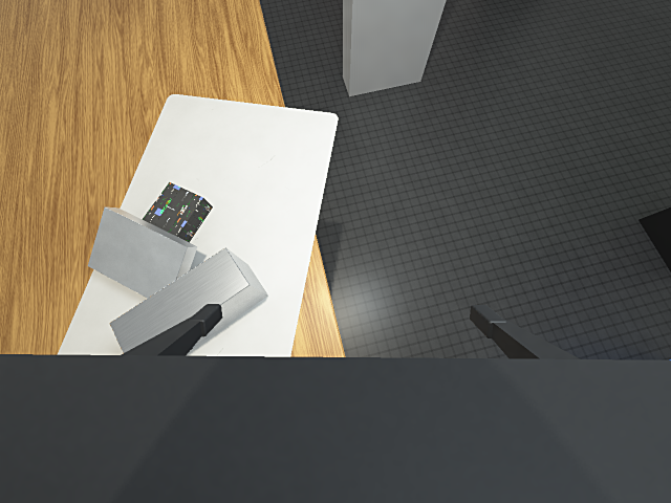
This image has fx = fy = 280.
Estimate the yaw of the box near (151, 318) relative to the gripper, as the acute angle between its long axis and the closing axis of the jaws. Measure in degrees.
37
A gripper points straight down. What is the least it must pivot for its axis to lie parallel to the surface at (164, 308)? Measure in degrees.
90
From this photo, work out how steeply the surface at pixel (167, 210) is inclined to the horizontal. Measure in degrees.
0
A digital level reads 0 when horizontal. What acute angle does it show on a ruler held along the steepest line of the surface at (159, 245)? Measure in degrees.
23
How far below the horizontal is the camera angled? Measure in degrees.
73
